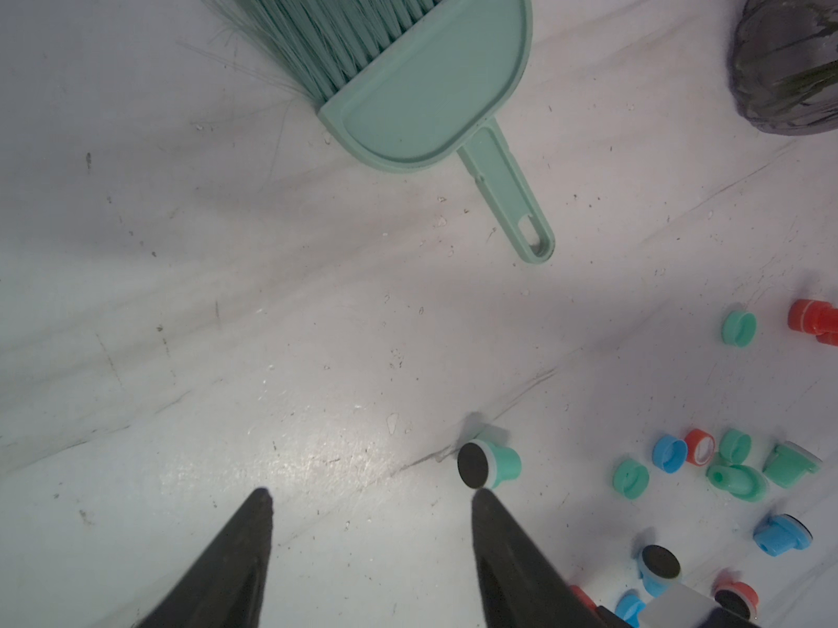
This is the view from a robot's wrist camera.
Q1. Would it be a mistake to describe the green brush at (407, 70) as being to the left of the red-rimmed cap at (701, 443) in this photo? Answer in JSON.
A1. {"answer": "no"}

Q2. Hit the red-rimmed cap at (701, 443) sideways toward the farthest side edge of the frame. Which way is that, right or left? Answer in JSON.
A2. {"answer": "left"}

Q3. If the camera may only move in a straight line, which of the red-rimmed cap at (701, 443) or the green brush at (407, 70) is the longer trip to bump? Answer in JSON.
A3. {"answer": "the red-rimmed cap"}

Q4. If the image is covered over from the bottom upward, is the red-rimmed cap at (701, 443) hidden before the green brush at (407, 70)? Answer in JSON.
A4. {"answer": "yes"}

